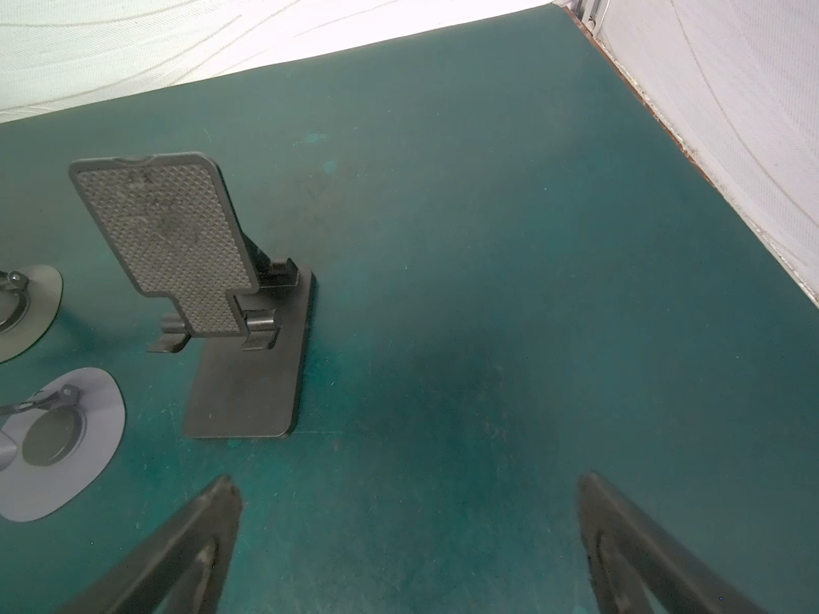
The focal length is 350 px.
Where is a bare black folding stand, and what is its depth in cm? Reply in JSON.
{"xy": [157, 201], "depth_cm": 15.9}
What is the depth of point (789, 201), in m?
0.272
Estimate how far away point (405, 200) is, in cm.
29.5
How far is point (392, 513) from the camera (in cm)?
19.4
